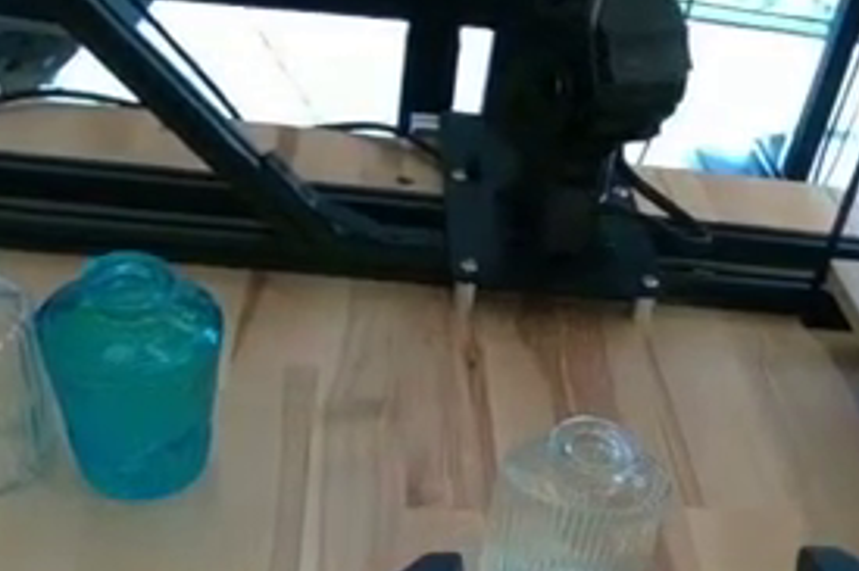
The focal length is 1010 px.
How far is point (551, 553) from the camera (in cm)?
40.0
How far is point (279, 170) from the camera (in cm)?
55.3
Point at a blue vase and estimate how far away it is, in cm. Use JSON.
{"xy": [132, 326], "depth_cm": 38.6}
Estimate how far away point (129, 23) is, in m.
0.493
